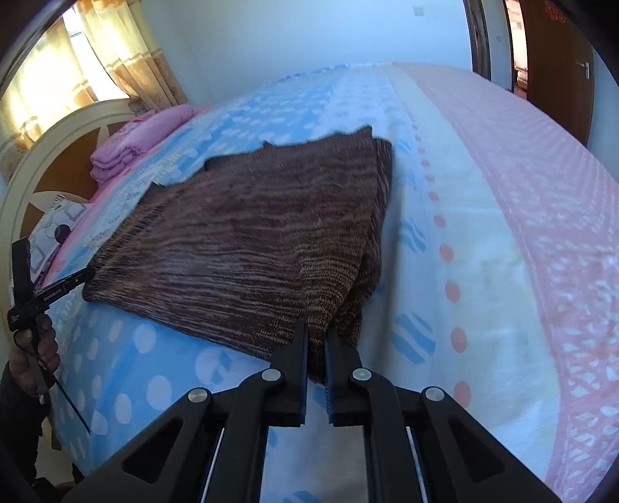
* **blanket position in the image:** (127, 372)
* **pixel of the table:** not visible
